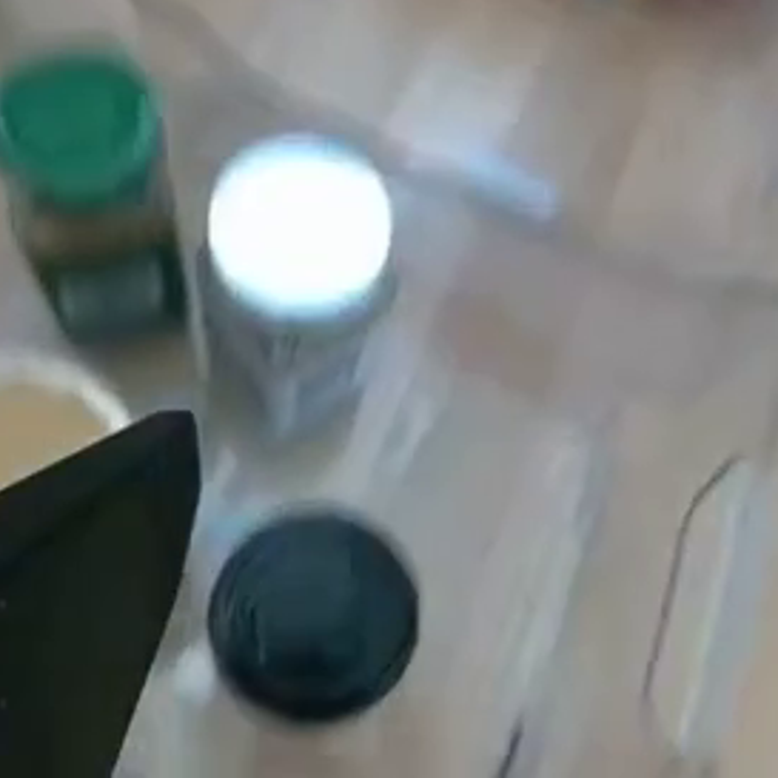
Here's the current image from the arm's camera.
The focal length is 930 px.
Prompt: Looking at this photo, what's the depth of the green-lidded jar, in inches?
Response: around 8.9 in

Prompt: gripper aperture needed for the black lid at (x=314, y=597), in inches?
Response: around 1.7 in

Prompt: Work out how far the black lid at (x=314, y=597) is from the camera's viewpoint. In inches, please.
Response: around 7.6 in

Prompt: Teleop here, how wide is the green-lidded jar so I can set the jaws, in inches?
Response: around 1.6 in

